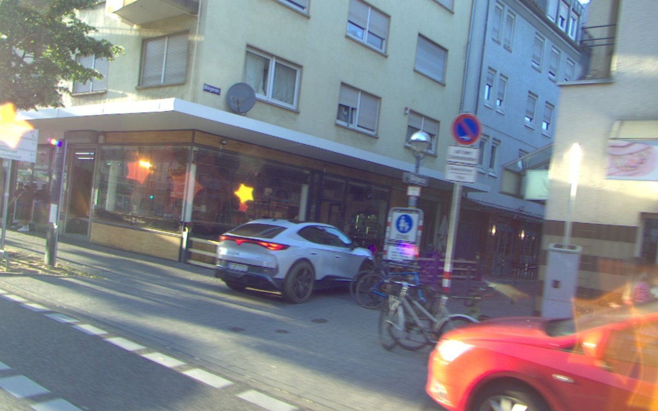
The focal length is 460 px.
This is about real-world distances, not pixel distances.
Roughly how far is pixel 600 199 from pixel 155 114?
9560 millimetres

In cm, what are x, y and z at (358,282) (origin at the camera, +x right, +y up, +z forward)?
(61, -155, 950)

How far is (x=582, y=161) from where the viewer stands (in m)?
7.72

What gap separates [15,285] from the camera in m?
7.76

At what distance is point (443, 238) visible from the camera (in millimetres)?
18491

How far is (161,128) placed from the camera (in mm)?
12922

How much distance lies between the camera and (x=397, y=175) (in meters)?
17.7

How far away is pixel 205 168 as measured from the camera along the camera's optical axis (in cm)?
1370

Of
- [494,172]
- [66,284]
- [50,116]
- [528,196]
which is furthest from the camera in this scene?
[494,172]

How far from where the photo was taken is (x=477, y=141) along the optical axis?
6170 mm

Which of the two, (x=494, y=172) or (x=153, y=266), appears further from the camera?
(x=494, y=172)

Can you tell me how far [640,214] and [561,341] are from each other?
4.91m

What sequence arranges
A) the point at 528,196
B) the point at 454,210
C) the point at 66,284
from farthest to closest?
the point at 454,210
the point at 528,196
the point at 66,284

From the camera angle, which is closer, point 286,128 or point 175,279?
point 175,279

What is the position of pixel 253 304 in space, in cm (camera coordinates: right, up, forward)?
(-144, -180, 846)

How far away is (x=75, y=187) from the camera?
1650 centimetres

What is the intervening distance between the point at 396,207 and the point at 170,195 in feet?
30.0

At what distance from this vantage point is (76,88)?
645 inches

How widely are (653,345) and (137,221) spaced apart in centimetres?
1311

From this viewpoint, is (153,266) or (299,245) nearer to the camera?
(299,245)

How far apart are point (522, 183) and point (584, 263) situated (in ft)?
8.97

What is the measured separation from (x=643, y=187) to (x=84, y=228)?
55.4 feet

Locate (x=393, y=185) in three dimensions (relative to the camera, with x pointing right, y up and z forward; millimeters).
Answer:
(2582, 752, 18613)
